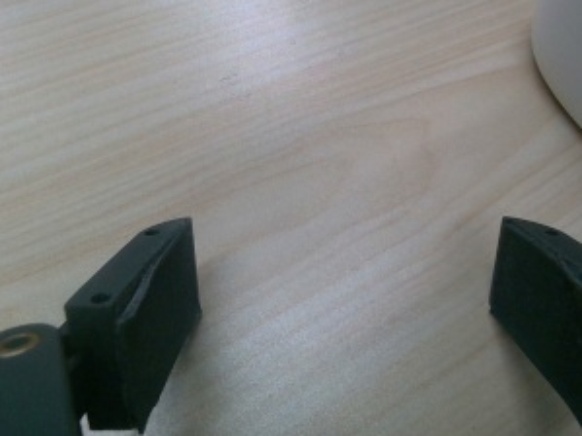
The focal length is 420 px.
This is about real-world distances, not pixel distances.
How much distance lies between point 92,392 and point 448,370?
3.13 inches

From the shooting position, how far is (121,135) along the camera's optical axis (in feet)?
0.463

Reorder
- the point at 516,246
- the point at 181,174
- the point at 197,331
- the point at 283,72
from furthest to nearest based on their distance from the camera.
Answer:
the point at 283,72 → the point at 181,174 → the point at 197,331 → the point at 516,246

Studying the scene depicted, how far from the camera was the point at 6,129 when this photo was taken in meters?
0.143

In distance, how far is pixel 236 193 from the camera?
129mm

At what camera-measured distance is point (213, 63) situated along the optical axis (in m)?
0.157

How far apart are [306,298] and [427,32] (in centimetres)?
11.8

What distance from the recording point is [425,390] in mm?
101

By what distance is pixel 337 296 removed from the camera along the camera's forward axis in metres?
0.113

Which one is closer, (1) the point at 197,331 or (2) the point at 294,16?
(1) the point at 197,331

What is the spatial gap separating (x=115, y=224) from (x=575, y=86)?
15.1 cm

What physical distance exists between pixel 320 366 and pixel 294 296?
1.9 cm

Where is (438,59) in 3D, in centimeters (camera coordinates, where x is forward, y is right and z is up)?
(15.6, 5.6, 6.0)

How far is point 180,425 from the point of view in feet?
0.324

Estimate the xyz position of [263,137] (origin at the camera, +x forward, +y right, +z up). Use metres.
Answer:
(0.140, -0.009, 0.027)

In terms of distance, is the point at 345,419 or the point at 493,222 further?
the point at 493,222

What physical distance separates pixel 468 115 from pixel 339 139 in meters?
0.046

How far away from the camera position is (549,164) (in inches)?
5.22

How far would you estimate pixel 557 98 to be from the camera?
0.144 m

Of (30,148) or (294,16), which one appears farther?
(294,16)

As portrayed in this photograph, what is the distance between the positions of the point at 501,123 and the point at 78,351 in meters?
0.139

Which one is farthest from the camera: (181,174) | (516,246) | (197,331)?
(181,174)

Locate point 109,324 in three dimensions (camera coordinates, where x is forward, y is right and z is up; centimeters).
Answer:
(6.5, -2.8, -1.6)
